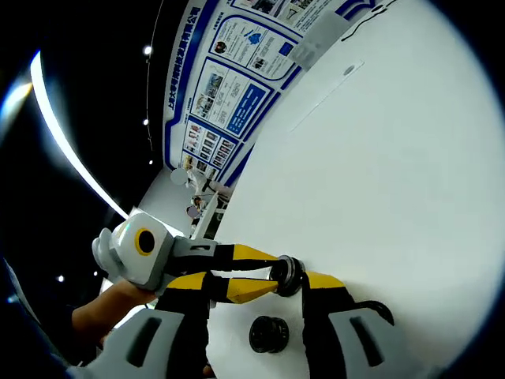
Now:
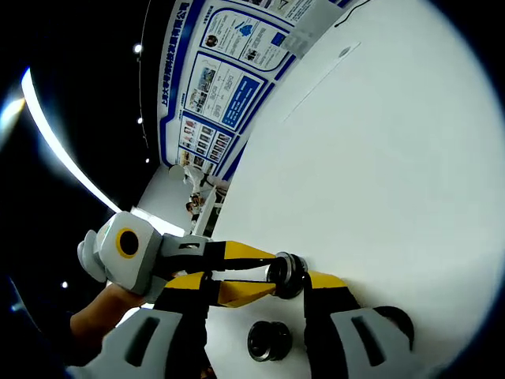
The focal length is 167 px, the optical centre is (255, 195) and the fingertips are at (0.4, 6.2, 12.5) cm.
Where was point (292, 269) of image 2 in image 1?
[292, 270]
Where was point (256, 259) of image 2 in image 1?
[260, 260]
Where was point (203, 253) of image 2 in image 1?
[213, 254]
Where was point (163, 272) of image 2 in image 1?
[174, 271]
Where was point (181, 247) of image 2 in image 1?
[192, 248]
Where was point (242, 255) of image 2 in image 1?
[249, 256]
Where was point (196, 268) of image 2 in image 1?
[206, 267]
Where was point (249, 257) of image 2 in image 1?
[255, 258]
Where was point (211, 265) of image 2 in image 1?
[219, 265]
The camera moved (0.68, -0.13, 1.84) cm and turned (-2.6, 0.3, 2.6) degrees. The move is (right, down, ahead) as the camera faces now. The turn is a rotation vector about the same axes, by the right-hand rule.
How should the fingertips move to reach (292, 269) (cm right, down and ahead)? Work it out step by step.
In image 1: (292, 270)
Lens distortion: too large to triangulate
Estimated depth ≈ 12.3 cm
Right of the camera ≈ 2.9 cm
Down from the camera ≈ 6.0 cm
Offset = (right, down, depth) - fingertips = (2.9, 6.0, 12.3) - (0.4, 6.2, 12.5) = (2.5, -0.2, -0.2) cm
If I closed now, would that point be between the fingertips? maybe
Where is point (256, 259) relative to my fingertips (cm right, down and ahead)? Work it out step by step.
In image 1: (260, 260)
Lens distortion: small
With the camera's turn undone = (260, 260) rotated by (2.6, -0.3, -2.6) degrees = (262, 251)
Disparity in y = 251 - 259 = -8 px, too small to triangulate
Estimated depth ≈ 14.3 cm
Right of the camera ≈ 0.0 cm
Down from the camera ≈ 5.7 cm
Offset = (right, down, depth) - fingertips = (0.0, 5.7, 14.3) - (0.4, 6.2, 12.5) = (-0.4, -0.5, 1.8) cm
If I closed now, would that point be between the fingertips? no
